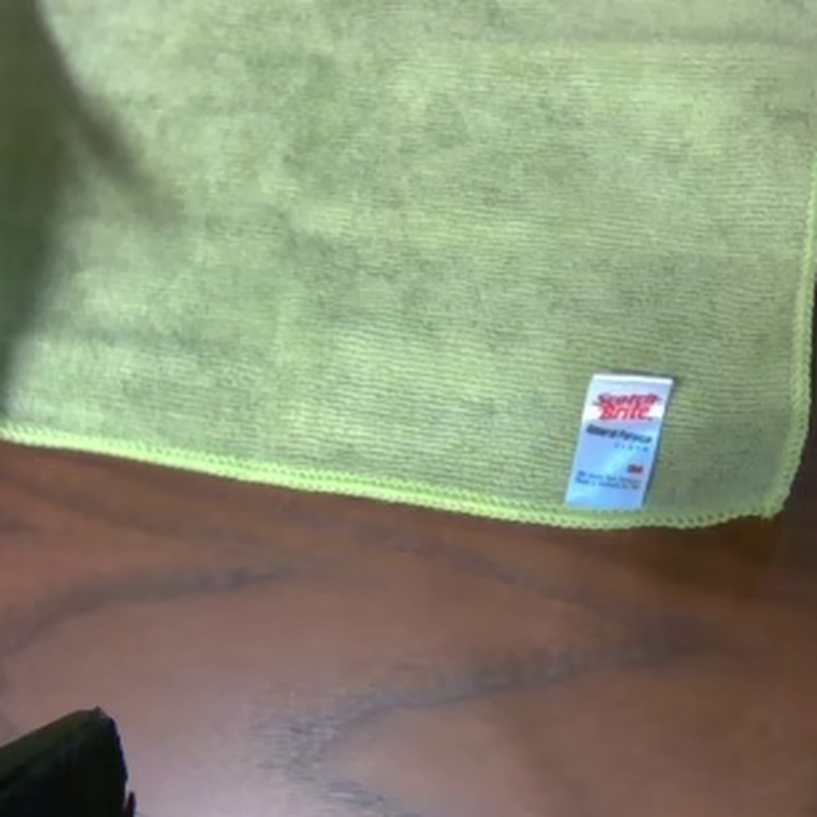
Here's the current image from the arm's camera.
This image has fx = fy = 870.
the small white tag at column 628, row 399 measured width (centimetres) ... 1.9
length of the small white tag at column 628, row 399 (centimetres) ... 3.6
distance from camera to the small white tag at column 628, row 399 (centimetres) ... 22.8
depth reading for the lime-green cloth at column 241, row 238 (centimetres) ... 25.1
